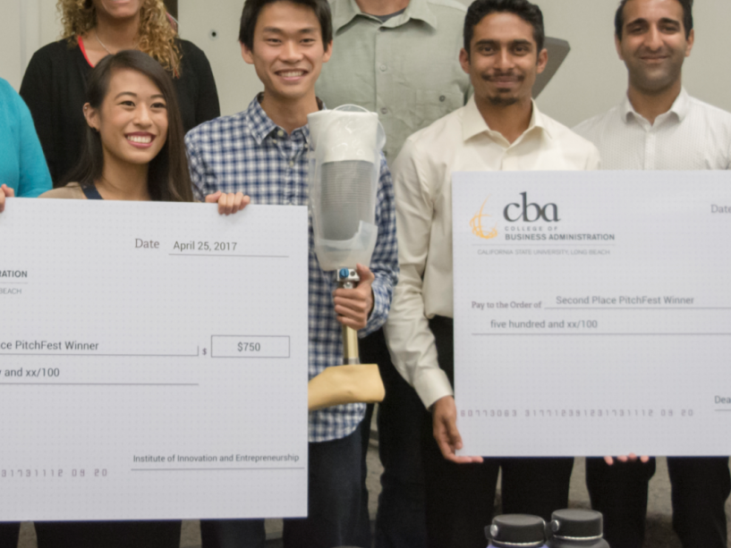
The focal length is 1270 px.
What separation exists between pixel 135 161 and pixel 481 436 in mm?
919

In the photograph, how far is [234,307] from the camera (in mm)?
2384

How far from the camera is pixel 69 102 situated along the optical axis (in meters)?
3.18

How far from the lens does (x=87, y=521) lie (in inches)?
93.2

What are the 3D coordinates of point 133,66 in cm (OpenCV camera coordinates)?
(-46, -41, 248)

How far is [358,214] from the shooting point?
8.07 ft

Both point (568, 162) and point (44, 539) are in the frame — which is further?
point (568, 162)

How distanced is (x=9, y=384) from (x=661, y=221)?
1385 mm

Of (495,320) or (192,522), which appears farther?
(192,522)

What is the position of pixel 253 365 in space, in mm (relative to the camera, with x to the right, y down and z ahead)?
(-211, 172, 2395)

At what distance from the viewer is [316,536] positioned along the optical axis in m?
2.66

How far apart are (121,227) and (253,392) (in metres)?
0.40

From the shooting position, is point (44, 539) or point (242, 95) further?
point (242, 95)

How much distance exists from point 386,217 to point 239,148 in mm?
345

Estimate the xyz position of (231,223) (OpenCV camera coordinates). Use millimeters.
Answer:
(-254, -95, 2395)

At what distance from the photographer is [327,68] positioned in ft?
10.9

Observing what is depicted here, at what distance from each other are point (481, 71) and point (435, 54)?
0.43m

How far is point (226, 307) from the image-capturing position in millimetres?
2380

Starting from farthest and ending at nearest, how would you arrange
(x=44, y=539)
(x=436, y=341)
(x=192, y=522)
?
(x=192, y=522) → (x=436, y=341) → (x=44, y=539)

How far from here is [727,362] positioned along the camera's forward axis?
9.11 feet

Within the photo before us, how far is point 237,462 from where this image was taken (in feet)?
7.81

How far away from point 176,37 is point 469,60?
0.87 metres

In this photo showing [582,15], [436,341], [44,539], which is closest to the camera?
[44,539]
